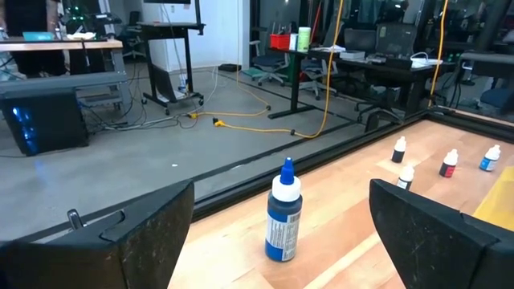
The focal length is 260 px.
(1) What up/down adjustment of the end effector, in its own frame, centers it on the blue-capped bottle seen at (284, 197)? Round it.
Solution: 3 inches down.
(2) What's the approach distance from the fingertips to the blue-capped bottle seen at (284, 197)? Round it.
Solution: 5 inches.
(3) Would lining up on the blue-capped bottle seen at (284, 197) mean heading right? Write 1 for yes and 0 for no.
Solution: 1
